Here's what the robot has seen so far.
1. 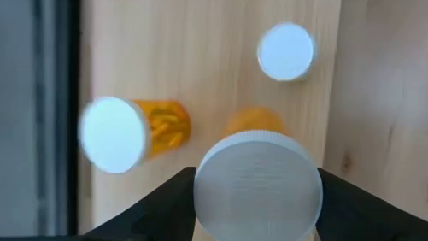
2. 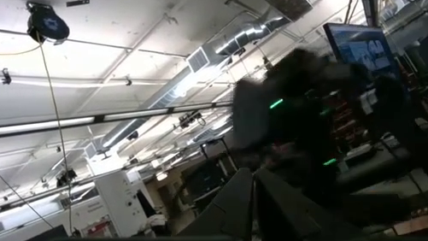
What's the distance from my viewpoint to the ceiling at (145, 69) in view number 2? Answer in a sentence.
The distance from the camera to the ceiling at (145, 69) in view number 2 is 3884mm.
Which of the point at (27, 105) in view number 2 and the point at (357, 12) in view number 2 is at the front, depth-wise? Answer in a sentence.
Looking at the point at (27, 105) in view number 2 and the point at (357, 12) in view number 2, the camera sits closer to the point at (27, 105) in view number 2.
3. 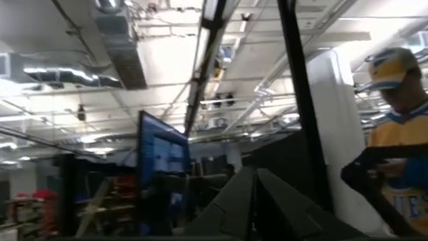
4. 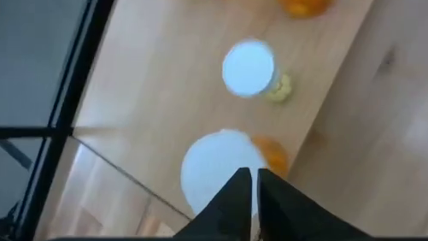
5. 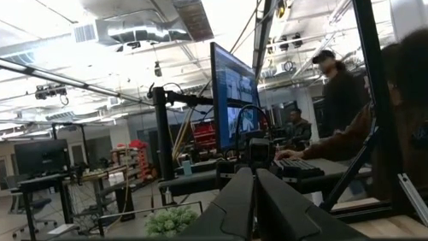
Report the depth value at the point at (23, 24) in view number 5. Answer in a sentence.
Looking through the camera, the point at (23, 24) in view number 5 is about 3300mm away.
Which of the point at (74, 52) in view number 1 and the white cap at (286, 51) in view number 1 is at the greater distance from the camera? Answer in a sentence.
In terms of distance to the camera, between the point at (74, 52) in view number 1 and the white cap at (286, 51) in view number 1 the larger belongs to the point at (74, 52) in view number 1.
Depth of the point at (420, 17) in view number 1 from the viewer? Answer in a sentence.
Relative to the camera, the point at (420, 17) in view number 1 sits at a depth of 193mm.
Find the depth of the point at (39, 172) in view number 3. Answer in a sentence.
The distance from the camera to the point at (39, 172) in view number 3 is 4805mm.
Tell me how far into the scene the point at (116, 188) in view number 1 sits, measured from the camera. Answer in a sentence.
Along the camera's viewing axis, the point at (116, 188) in view number 1 is 248mm out.
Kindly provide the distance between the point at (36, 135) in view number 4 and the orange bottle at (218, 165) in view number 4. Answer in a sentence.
A straight line from the point at (36, 135) in view number 4 to the orange bottle at (218, 165) in view number 4 would be 192mm long.
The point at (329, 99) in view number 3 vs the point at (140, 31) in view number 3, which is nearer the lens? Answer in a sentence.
Looking at the point at (329, 99) in view number 3 and the point at (140, 31) in view number 3, what sits nearer the lens is the point at (140, 31) in view number 3.
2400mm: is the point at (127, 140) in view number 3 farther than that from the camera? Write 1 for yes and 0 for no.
1
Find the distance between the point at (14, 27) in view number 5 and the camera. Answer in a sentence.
The point at (14, 27) in view number 5 is at a depth of 3334mm.
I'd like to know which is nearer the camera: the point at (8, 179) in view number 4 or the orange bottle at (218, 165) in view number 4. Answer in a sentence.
Depth-wise, of the point at (8, 179) in view number 4 and the orange bottle at (218, 165) in view number 4, the nearer is the orange bottle at (218, 165) in view number 4.
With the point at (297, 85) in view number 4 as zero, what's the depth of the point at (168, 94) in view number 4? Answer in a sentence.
The depth gap between the point at (297, 85) in view number 4 and the farther point at (168, 94) in view number 4 is 44mm.
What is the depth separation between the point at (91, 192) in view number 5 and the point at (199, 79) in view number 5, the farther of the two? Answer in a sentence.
Measured from the camera, the point at (199, 79) in view number 5 sits behind the point at (91, 192) in view number 5 by 962mm.
